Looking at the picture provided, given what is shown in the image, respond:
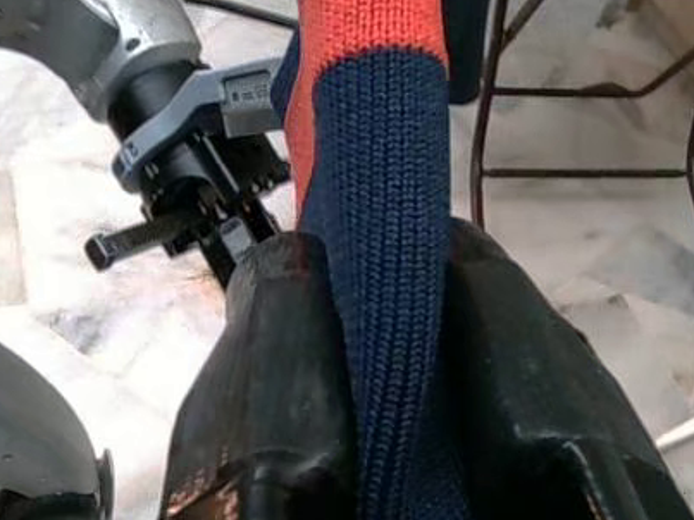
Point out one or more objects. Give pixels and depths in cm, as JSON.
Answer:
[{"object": "knitted collar", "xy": [369, 114], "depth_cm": 7.0}]

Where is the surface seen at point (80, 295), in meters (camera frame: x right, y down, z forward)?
(-0.401, 0.053, 1.023)

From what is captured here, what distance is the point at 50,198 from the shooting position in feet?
3.682

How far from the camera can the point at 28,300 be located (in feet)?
3.301

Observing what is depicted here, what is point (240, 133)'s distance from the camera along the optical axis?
262 millimetres

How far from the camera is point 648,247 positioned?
1238mm

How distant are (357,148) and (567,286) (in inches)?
44.91

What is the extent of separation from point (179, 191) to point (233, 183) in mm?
22

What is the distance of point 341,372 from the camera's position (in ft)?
0.204

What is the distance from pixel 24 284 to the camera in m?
1.020

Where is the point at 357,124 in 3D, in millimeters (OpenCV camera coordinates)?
(1, -14, 70)

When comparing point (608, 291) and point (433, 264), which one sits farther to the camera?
point (608, 291)

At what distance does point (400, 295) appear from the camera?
2.54 inches

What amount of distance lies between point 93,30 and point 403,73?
25.0 centimetres

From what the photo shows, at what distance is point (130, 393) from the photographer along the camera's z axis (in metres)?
0.946

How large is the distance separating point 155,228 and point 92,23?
91 mm

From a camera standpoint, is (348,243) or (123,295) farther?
(123,295)
